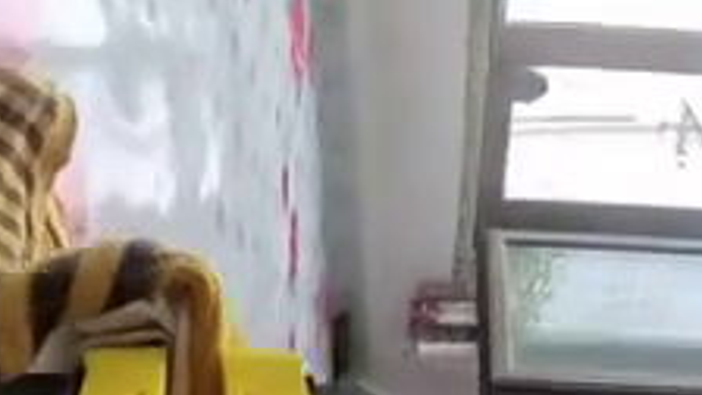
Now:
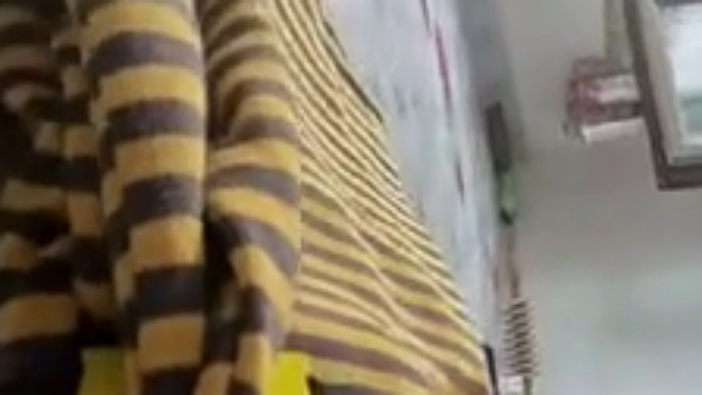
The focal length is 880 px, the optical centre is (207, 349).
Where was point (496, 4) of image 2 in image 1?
[360, 218]
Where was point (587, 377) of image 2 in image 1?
out of view
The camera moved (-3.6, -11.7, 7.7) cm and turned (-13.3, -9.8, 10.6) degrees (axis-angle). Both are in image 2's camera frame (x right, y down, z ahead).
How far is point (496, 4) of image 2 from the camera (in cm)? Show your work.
In image 1: (360, 218)
Lens distortion: too large to triangulate
Estimated depth ≈ 183.2 cm
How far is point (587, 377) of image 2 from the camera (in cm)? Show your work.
In image 1: out of view, so can't triangulate
Estimated depth ≈ 203.8 cm
